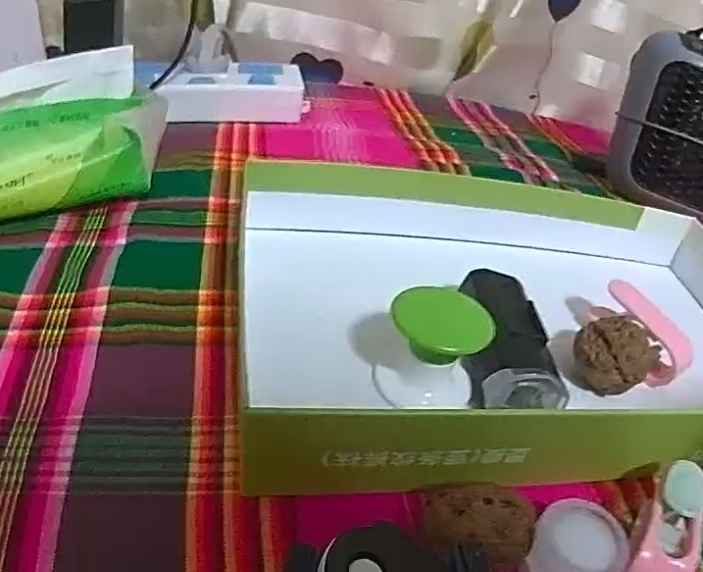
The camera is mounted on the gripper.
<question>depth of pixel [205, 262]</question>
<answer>Around 0.252 m.</answer>
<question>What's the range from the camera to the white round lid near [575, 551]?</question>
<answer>Around 0.136 m.</answer>
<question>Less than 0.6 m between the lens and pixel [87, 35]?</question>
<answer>Yes.</answer>
